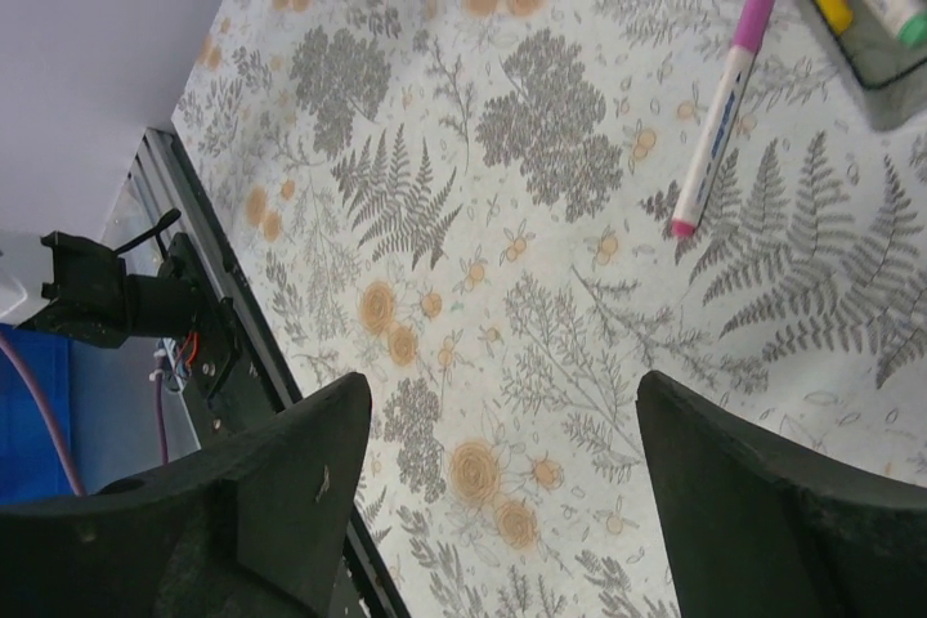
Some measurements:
(1) The pink marker near [707, 151], left of the hand or right of it?
Solution: Right.
(2) I need the approach-axis distance from the fingertips to the pink marker near [707, 151].
Solution: 153 mm.
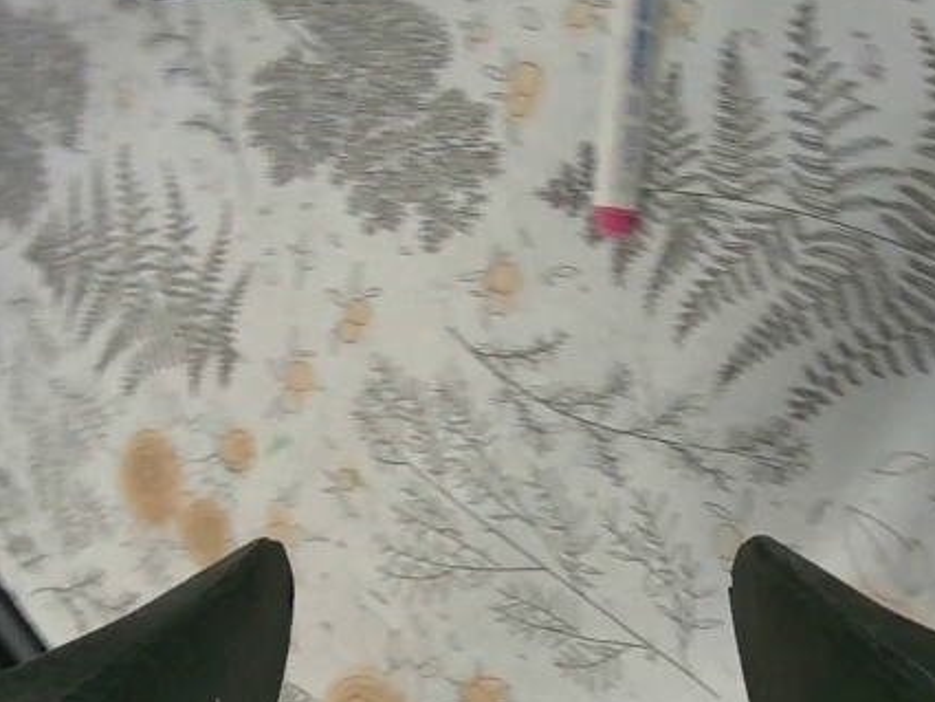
(3) The white pen near [639, 58], left of the hand or right of it?
Solution: Right.
(4) I need the approach-axis distance from the fingertips to the white pen near [639, 58].
Solution: 166 mm.
